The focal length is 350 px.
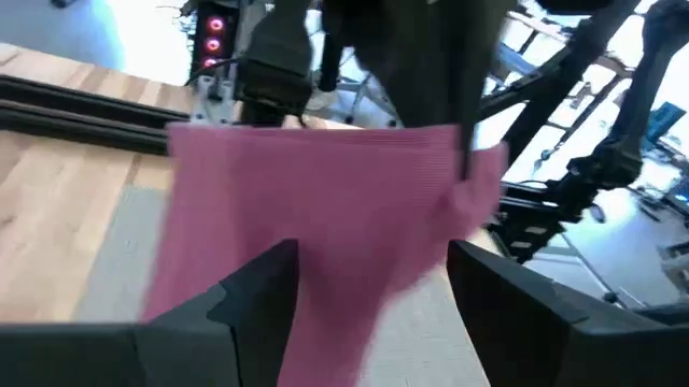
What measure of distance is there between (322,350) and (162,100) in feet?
1.589

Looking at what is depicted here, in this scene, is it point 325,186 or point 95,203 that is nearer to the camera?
point 325,186

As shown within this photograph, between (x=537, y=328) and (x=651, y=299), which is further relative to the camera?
(x=651, y=299)

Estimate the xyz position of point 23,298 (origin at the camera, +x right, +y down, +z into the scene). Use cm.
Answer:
(-23.2, 7.3, 24.7)

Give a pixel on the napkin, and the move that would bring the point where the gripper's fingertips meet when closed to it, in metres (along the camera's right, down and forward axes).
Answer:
(324,204), offset (-0.017, -0.017, -0.001)

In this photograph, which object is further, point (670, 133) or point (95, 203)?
point (670, 133)

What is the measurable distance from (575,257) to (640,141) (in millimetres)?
1638

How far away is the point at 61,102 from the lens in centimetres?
39.3

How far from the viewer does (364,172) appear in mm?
103

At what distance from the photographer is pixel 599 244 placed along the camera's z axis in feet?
7.207

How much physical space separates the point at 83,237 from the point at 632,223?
11.151ft

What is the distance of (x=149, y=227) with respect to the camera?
12.93 inches

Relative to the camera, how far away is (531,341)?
0.220ft

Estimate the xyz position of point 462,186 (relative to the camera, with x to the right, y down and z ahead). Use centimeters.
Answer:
(3.4, -0.3, 10.3)

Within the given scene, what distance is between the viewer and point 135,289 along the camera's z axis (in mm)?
280

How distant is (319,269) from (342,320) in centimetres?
1.9

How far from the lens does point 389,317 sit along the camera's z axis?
1.148 ft

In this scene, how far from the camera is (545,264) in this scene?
1.798 m
